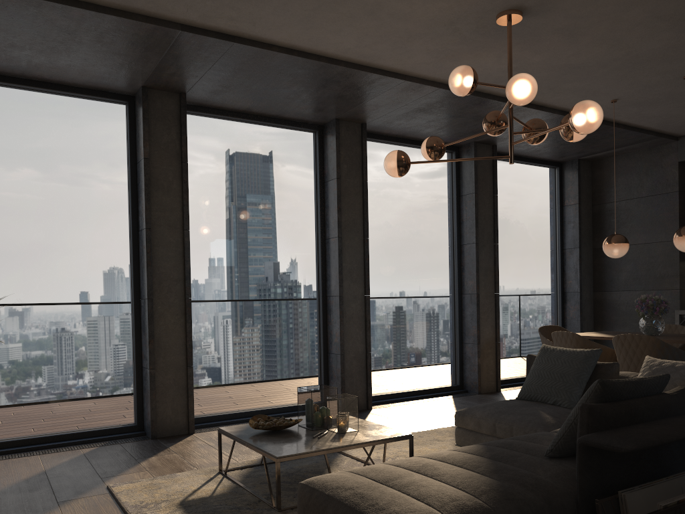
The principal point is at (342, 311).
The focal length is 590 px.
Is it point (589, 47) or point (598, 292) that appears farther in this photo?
point (598, 292)

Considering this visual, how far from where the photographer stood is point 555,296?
8.22 metres

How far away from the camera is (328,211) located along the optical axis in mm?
6176

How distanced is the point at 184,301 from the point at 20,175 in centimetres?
165

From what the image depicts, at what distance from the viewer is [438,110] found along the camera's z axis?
5.83 meters

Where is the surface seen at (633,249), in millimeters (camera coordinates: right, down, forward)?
(3798, -806, 7702)

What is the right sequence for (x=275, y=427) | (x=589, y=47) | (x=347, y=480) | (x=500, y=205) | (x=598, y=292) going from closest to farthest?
(x=347, y=480) → (x=275, y=427) → (x=589, y=47) → (x=500, y=205) → (x=598, y=292)

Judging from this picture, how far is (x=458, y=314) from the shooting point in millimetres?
7225

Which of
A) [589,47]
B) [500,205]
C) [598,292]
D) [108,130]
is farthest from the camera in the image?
[598,292]

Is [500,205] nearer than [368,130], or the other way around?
[368,130]

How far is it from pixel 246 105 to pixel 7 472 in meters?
3.67

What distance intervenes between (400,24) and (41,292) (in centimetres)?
351

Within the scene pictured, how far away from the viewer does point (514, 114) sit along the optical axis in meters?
6.01

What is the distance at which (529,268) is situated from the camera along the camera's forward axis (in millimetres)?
7944

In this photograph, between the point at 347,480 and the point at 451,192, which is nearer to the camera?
the point at 347,480

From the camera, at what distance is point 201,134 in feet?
18.3

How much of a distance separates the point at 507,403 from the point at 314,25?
2.99 m

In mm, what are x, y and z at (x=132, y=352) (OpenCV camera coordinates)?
(-1867, 367, 5260)

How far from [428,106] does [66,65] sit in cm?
316

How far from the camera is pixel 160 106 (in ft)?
16.8

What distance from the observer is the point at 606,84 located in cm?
534

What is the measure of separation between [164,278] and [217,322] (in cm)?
75

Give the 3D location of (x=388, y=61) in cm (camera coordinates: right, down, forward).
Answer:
(37, -199, 473)
